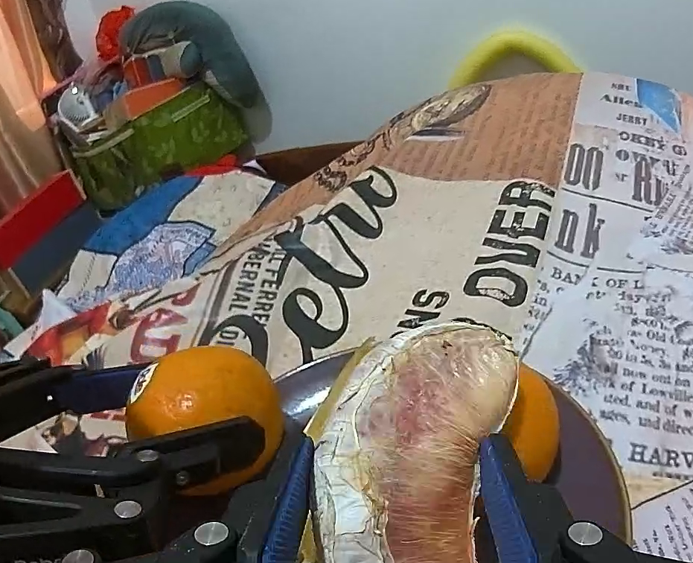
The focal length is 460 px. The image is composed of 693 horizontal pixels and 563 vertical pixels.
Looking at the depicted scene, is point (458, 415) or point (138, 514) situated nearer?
point (138, 514)

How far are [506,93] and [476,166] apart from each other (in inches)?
5.02

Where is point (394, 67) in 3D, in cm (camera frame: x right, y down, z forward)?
(13.3, -66.1, 130.5)

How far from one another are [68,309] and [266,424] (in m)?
0.64

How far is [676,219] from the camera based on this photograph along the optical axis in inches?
11.18

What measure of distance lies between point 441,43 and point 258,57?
0.65m

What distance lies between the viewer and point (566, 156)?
1.142ft

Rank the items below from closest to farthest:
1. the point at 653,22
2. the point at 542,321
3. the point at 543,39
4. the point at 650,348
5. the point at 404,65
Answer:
1. the point at 650,348
2. the point at 542,321
3. the point at 653,22
4. the point at 543,39
5. the point at 404,65

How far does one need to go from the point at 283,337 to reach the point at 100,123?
61.06 inches

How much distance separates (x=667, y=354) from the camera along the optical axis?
7.75 inches

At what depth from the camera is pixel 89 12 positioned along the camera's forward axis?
1.62 metres

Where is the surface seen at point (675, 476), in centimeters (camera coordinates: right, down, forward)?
(13.2, 7.6, 13.9)

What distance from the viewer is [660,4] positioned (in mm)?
812

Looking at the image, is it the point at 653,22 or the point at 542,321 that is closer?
the point at 542,321

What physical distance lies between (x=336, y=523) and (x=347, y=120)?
1.53 metres

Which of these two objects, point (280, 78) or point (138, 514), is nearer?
point (138, 514)

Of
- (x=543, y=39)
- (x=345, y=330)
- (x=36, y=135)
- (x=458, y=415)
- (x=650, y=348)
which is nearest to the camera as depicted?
(x=458, y=415)

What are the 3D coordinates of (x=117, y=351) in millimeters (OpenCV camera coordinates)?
(-166, 45, 301)

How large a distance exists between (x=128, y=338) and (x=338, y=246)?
170 millimetres

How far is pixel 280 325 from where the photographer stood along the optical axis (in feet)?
0.99

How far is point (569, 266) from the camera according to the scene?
27.9cm

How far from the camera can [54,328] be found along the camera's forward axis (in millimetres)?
384

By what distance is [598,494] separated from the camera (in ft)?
0.44
